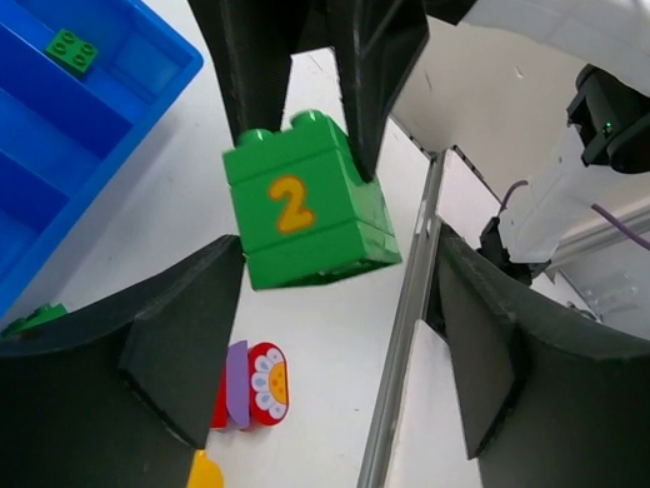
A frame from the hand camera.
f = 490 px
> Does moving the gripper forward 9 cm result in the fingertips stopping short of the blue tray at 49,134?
Yes.
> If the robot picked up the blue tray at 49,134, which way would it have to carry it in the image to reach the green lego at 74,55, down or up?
Up.
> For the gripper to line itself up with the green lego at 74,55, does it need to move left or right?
Left.
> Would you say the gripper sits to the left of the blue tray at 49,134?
No.
